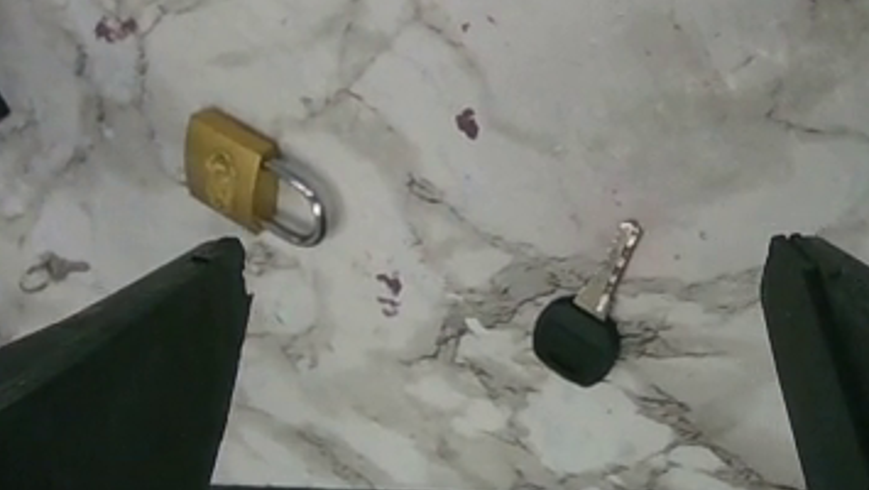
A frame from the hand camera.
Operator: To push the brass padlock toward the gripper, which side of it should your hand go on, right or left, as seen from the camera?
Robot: left
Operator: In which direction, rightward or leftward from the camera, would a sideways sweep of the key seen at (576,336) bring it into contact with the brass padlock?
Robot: leftward
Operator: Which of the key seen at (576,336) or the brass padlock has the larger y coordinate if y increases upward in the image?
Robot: the brass padlock
